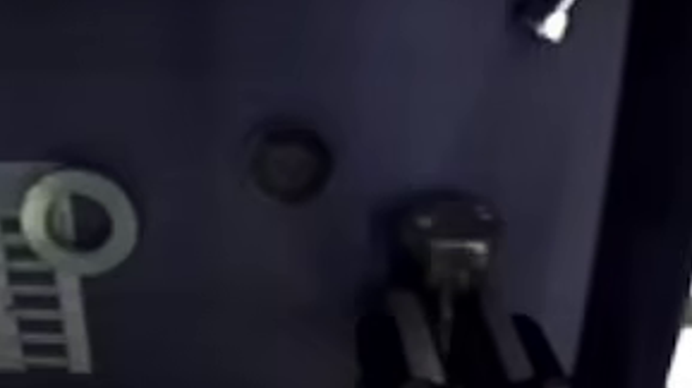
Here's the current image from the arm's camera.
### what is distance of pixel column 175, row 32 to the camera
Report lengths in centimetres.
I'd say 16 centimetres.

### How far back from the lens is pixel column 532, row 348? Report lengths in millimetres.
The camera is 160 millimetres from pixel column 532, row 348.

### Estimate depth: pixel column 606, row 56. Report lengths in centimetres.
Pixel column 606, row 56 sits about 17 centimetres away.

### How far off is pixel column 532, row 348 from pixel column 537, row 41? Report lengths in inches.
Around 2 inches.

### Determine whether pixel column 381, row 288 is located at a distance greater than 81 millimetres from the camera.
Yes

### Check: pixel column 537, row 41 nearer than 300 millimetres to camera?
Yes

